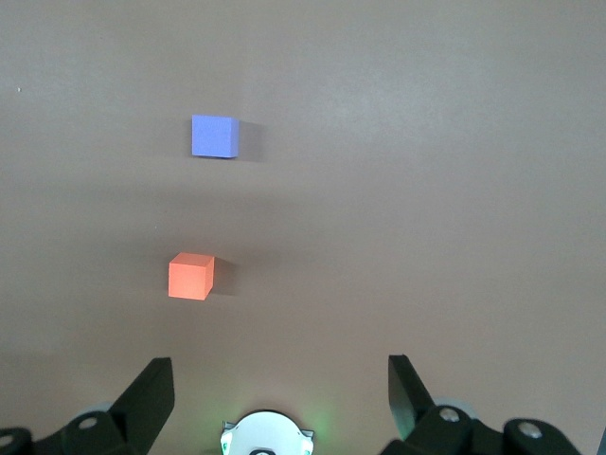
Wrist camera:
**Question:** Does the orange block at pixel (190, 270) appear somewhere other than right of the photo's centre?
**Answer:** yes

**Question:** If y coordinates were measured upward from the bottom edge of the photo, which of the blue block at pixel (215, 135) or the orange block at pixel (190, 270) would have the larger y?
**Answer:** the blue block

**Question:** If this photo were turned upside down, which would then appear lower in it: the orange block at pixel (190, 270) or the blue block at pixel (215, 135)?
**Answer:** the blue block

